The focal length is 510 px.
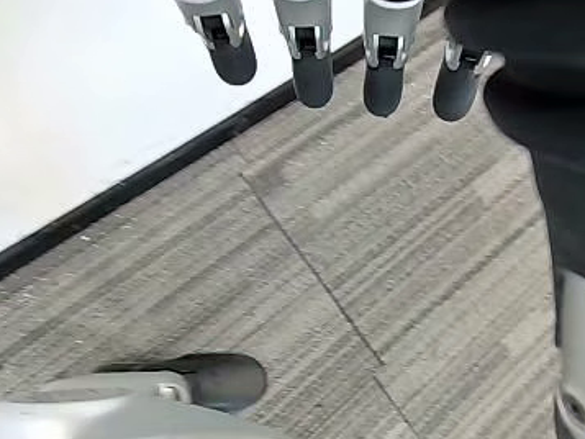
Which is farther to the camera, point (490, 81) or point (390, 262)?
point (390, 262)

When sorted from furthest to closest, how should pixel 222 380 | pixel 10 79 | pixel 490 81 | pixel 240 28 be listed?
pixel 222 380 → pixel 10 79 → pixel 240 28 → pixel 490 81

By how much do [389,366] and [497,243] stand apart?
0.234m

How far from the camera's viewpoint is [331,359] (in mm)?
626

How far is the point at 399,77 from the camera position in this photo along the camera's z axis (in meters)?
0.175

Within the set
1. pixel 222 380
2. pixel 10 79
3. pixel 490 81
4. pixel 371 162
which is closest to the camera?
pixel 490 81

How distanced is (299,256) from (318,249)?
27mm

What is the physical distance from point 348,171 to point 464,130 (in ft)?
0.623

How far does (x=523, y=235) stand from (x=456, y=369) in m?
0.218

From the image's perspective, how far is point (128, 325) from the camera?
59.4 cm

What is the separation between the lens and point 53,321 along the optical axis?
58.3 cm

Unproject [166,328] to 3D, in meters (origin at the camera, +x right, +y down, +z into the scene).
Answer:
(-0.142, 0.125, 0.600)

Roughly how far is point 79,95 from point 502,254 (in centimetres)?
55.3

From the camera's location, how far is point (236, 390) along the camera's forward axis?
0.583 m

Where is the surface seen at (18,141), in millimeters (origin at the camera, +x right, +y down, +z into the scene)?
(-221, -64, 447)

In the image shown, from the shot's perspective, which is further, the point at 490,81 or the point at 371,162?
the point at 371,162

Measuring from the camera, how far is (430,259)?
672 mm

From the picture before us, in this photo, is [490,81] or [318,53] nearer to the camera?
[490,81]

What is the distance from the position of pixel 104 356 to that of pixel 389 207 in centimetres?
38.6

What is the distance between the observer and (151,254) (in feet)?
2.009

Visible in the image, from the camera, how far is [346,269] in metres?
0.649

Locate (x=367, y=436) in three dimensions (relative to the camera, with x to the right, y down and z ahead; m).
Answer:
(0.094, 0.267, 0.616)

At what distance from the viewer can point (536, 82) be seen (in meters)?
0.054
